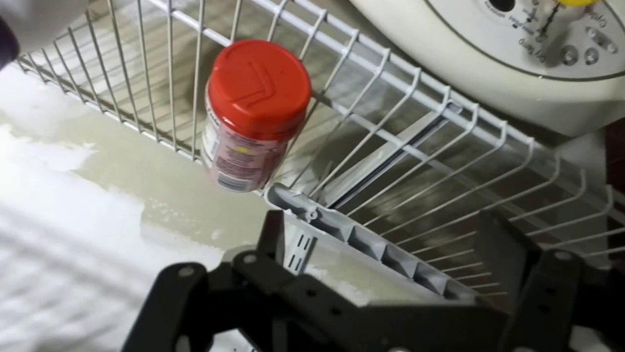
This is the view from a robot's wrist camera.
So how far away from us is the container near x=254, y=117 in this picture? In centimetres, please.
approximately 21.9 cm
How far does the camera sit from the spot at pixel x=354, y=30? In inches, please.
approximately 9.6 in
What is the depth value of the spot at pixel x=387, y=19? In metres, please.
approximately 0.379 m
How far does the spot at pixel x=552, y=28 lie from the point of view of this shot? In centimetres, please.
approximately 38.3 cm
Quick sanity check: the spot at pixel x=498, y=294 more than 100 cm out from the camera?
no
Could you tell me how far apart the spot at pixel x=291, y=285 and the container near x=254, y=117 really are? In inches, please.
approximately 5.7 in
